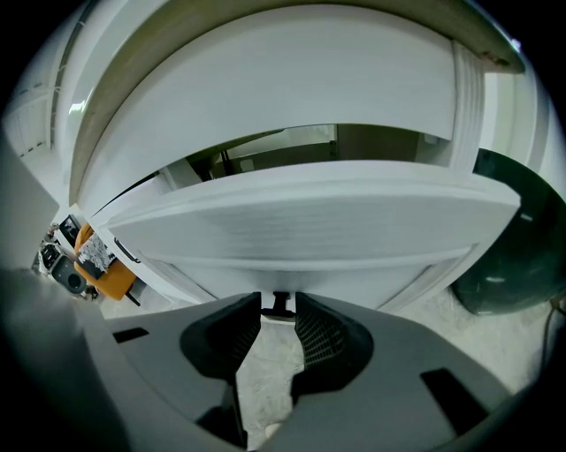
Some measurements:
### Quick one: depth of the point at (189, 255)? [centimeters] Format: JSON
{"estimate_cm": 8.8}

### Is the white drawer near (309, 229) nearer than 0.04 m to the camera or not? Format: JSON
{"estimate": false}

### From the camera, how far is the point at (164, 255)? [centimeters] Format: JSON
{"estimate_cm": 9.5}

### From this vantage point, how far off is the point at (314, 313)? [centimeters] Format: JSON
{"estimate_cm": 7.9}

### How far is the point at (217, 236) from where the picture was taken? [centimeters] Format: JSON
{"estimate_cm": 7.2}

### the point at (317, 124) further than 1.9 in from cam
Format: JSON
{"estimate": true}

